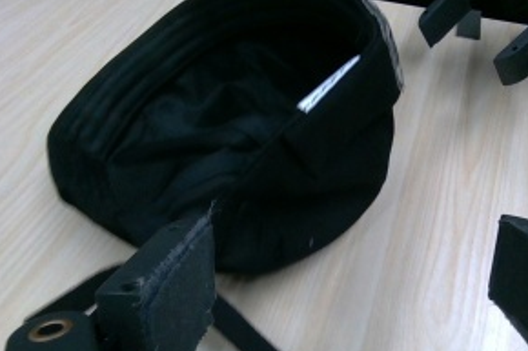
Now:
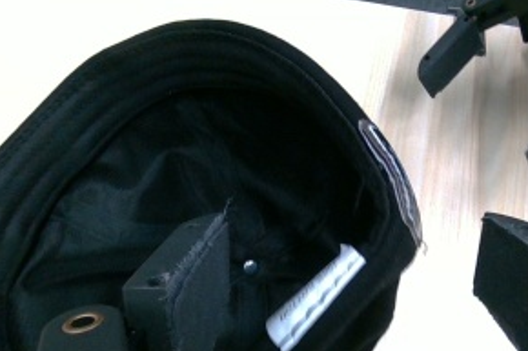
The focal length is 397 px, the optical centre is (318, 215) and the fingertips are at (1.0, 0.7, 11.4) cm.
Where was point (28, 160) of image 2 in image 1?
[132, 68]
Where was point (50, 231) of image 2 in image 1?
[136, 127]
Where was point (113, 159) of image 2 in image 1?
[187, 81]
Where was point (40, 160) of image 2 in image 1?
[141, 69]
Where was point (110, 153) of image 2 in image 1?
[185, 77]
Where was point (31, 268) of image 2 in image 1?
[121, 149]
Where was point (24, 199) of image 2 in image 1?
[124, 96]
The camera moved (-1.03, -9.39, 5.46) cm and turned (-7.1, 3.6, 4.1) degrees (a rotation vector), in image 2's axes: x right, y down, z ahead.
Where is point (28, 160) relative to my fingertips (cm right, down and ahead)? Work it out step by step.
Same point in image 1: (132, 68)
Lens distortion: small
Corrected for the turn = (132, 68) rotated by (7.1, -3.6, -4.1) degrees = (76, 19)
Shift in y = 19 − 160 = -141 px
Pixels from centre = 19 − 215 = -196 px
Depth = (focal length × move down − pixels from centre × move ahead) / shift = (397 × (-9.39) − (-196) × 5.46) / (-141) = (-3727.83 − (-1070.16)) / (-141) = -2657.67 / (-141) = 18.8 cm
Right of the camera ≈ -13.9 cm
Down from the camera ≈ -2.6 cm
From the fingertips = (right, down, depth) − fingertips = (-13.9, -2.6, 18.8) − (1.0, 0.7, 11.4) = (-14.9, -3.3, 7.4) cm
Would the fingertips close on that exact spot? no
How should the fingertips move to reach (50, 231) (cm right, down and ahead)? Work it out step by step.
Same point in image 1: (136, 127)
Lens distortion: small
Corrected for the turn = (136, 127) rotated by (7.1, -3.6, -4.1) degrees = (90, 85)
Shift in y = 85 − 231 = -146 px
Pixels from centre = 85 − 215 = -130 px
Depth = (focal length × move down − pixels from centre × move ahead) / shift = (397 × (-9.39) − (-130) × 5.46) / (-146) = (-3727.83 − (-709.8)) / (-146) = -3018.03 / (-146) = 20.7 cm
Right of the camera ≈ -14.2 cm
Down from the camera ≈ 0.9 cm
From the fingertips = (right, down, depth) − fingertips = (-14.2, 0.9, 20.7) − (1.0, 0.7, 11.4) = (-15.2, 0.2, 9.3) cm
Would the fingertips close on that exact spot? no
